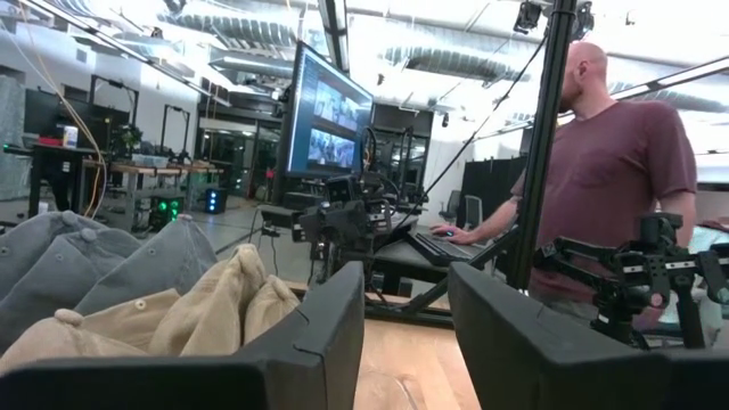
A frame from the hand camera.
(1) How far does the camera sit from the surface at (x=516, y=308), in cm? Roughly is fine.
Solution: Maybe 7 centimeters.
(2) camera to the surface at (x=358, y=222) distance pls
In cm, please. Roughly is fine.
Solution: Roughly 60 centimeters from the viewpoint.
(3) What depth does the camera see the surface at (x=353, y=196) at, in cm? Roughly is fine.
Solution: Approximately 65 centimeters.
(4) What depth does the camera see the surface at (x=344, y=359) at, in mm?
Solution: It's roughly 74 millimeters from the lens.
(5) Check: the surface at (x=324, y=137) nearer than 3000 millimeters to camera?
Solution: yes
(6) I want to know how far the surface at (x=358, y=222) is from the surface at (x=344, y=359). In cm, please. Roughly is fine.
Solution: About 53 centimeters apart.
